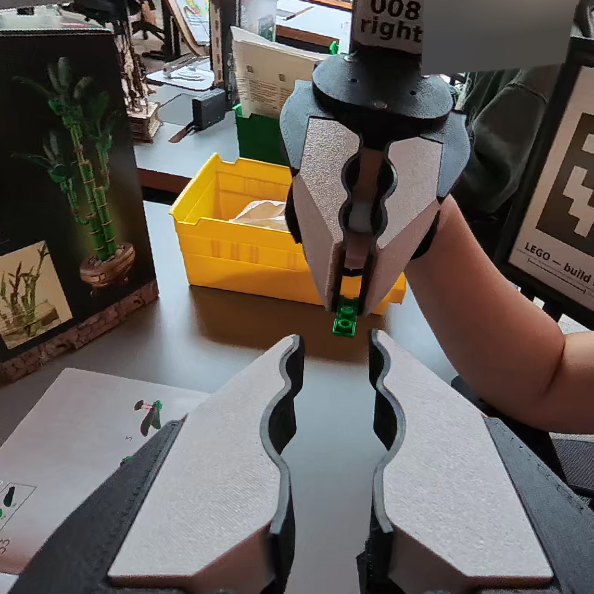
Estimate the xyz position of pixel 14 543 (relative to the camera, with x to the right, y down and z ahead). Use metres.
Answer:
(-0.197, 0.177, 0.291)

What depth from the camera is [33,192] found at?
1.289 ft

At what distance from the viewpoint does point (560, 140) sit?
0.567m

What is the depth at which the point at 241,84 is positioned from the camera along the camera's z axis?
32.09 inches

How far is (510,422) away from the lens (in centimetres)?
39.9

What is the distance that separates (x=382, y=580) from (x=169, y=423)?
285 mm

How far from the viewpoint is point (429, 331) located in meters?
0.555

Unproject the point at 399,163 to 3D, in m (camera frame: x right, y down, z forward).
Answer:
(0.049, -0.057, 0.200)

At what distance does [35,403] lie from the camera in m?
0.404

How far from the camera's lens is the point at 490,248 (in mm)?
985

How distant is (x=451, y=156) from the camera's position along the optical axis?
0.678ft

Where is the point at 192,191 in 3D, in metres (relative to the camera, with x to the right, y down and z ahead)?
(-0.126, -0.124, 0.592)

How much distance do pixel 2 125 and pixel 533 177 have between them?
610mm

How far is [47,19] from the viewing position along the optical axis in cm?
40.6
